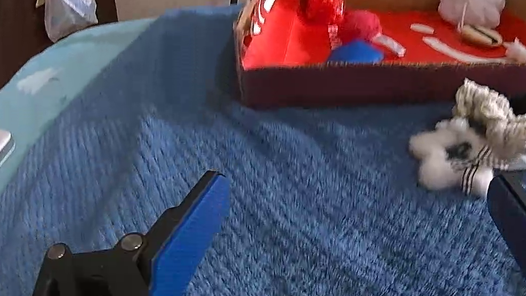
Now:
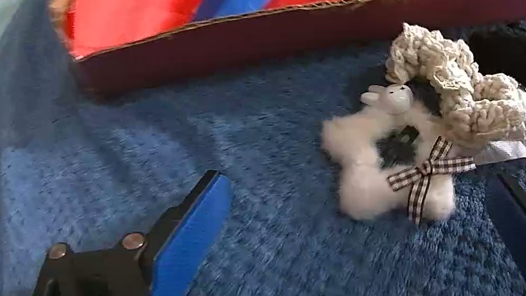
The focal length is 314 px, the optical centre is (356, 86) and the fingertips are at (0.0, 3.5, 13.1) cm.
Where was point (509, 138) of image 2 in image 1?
out of view
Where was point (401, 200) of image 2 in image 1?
[458, 179]
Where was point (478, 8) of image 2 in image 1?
[515, 79]
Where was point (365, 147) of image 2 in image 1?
[436, 149]
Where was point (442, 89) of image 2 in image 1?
[486, 118]
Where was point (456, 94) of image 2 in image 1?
[495, 121]
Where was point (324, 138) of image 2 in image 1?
[410, 143]
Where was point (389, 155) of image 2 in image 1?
[452, 155]
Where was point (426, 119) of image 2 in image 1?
[476, 138]
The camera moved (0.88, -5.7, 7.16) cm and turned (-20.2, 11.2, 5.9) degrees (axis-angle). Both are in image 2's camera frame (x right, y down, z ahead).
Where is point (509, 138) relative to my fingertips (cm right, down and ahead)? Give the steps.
Same point in image 1: out of view, so can't triangulate
Estimated depth ~ 13.1 cm
Right of the camera ~ 7.0 cm
Down from the camera ~ 2.4 cm
From the fingertips = (right, down, depth) - fingertips = (7.0, 2.4, 13.1) - (0.0, 3.5, 13.1) = (7.0, -1.1, 0.0) cm
Is that point where the fingertips would close? no
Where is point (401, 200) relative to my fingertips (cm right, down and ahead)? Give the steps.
Same point in image 1: (458, 179)
Lens distortion: small
With the camera's turn undone = (458, 179) rotated by (20.2, -11.2, -5.9) degrees = (393, 57)
Disparity in y = 57 - 200 = -143 px
Pixels from centre = 57 - 86 = -29 px
Depth = (focal length * move down - pixels from centre * move ahead) / disparity = (314 * (-5.7) - (-29) * 7.16) / (-143) = (-1789.8 - (-207.64)) / (-143) = -1582.16 / (-143) = 11.1 cm
Right of the camera ~ 1.7 cm
Down from the camera ~ 4.2 cm
From the fingertips = (right, down, depth) - fingertips = (1.7, 4.2, 11.1) - (0.0, 3.5, 13.1) = (1.7, 0.7, -2.0) cm
Is that point where the fingertips would close? yes
